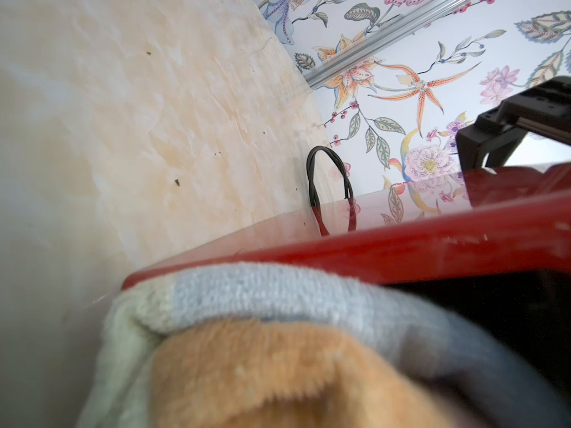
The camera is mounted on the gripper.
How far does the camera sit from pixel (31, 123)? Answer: 8.5 cm
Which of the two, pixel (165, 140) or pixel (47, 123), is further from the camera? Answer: Pixel (165, 140)
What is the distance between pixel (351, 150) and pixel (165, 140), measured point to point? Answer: 66.1 cm
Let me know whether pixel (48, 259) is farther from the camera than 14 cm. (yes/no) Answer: No
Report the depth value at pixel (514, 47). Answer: 57.7 cm
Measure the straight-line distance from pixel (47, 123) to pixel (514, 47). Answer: 88.1 cm
